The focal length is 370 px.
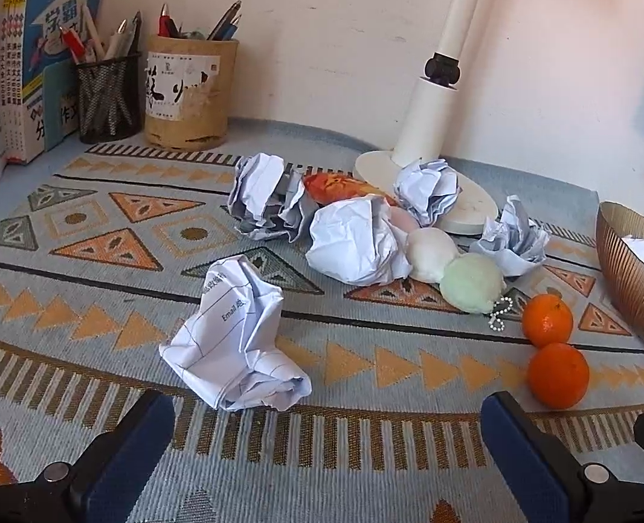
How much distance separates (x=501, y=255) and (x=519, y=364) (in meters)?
0.086

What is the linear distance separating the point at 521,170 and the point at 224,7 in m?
0.437

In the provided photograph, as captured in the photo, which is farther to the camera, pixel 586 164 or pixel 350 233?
pixel 586 164

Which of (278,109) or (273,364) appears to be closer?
(273,364)

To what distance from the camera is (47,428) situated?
11.6 cm

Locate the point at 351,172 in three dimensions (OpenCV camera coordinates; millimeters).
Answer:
(31, -94, 383)

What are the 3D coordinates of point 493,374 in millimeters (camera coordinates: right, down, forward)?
(101, 65, 194)

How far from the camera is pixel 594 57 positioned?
1.136 ft

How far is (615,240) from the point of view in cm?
24.8

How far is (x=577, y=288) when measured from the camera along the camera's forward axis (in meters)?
0.300

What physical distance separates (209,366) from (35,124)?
0.357 meters

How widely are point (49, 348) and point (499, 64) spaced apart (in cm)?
51.4

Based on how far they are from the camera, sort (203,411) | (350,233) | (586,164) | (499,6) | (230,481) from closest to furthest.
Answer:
1. (230,481)
2. (203,411)
3. (350,233)
4. (499,6)
5. (586,164)

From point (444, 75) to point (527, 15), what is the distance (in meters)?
0.173

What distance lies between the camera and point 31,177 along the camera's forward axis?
27.3 cm

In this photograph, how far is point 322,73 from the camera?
1.306 feet

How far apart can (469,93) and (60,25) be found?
483 millimetres

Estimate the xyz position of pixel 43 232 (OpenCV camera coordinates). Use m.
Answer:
(-0.204, -0.025, 0.217)

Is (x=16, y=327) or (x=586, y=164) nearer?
(x=16, y=327)

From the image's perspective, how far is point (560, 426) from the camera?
0.169m

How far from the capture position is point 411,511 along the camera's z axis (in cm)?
12.4

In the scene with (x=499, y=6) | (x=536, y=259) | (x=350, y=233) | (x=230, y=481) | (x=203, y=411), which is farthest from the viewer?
(x=499, y=6)

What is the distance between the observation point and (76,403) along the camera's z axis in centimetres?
13.1
